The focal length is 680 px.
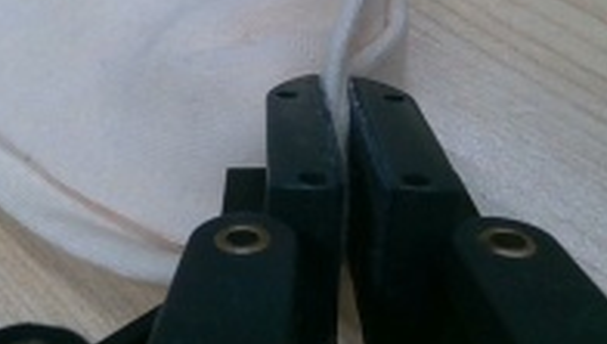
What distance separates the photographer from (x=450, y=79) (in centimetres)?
12.6

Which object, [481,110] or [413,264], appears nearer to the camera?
[413,264]

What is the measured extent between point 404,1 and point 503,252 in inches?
2.79

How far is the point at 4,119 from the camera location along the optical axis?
0.378 ft

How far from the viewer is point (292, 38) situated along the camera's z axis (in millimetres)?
113

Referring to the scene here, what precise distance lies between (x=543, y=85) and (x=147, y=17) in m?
0.07

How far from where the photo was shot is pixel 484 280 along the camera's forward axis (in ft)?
0.21

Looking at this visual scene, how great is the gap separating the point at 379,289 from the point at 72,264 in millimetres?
53

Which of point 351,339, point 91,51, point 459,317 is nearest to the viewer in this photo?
point 459,317

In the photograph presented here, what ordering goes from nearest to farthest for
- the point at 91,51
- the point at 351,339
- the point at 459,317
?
1. the point at 459,317
2. the point at 351,339
3. the point at 91,51

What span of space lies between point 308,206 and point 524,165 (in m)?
0.06

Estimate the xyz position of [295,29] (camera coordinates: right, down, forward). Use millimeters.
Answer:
(-1, -25, 114)

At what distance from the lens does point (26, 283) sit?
0.373ft

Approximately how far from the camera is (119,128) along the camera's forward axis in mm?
111

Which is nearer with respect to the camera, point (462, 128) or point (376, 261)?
point (376, 261)

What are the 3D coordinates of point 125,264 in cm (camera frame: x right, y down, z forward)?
(-2.7, 1.4, 10.1)

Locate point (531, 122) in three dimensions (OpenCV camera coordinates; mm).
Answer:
(40, -9, 120)

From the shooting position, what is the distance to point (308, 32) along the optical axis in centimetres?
11.4

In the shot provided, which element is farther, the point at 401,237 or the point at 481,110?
the point at 481,110

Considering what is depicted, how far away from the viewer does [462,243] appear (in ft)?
0.23

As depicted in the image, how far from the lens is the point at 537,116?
0.12m

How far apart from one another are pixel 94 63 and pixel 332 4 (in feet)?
0.14
